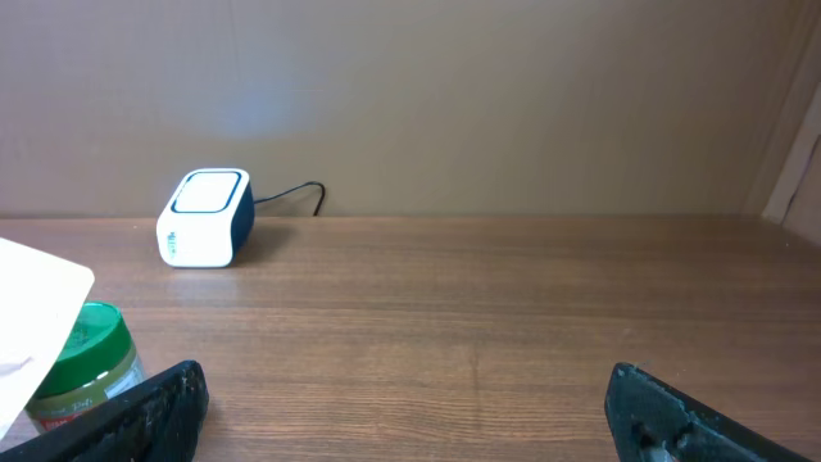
What forward advance puts the fingertips level with the green-lidded jar located at [95, 371] (cm)? Number only.
=> 12.5
State the lateral offset of the green-lidded jar located at [95, 371] with respect to the gripper tips. [cm]
=> 19.6 to the left
